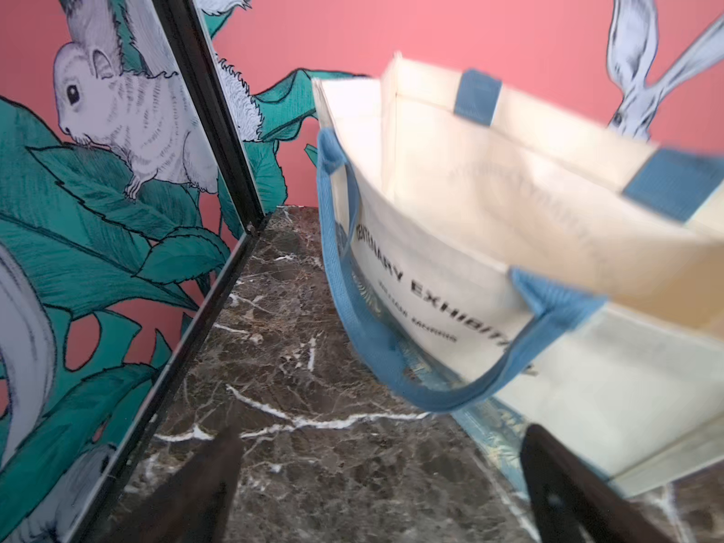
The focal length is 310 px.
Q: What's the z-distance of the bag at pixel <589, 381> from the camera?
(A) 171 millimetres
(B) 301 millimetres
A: (A)
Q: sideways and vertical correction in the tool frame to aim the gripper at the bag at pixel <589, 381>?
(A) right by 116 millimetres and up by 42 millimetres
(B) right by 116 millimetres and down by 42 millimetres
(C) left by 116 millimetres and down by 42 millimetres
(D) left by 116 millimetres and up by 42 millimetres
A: (B)
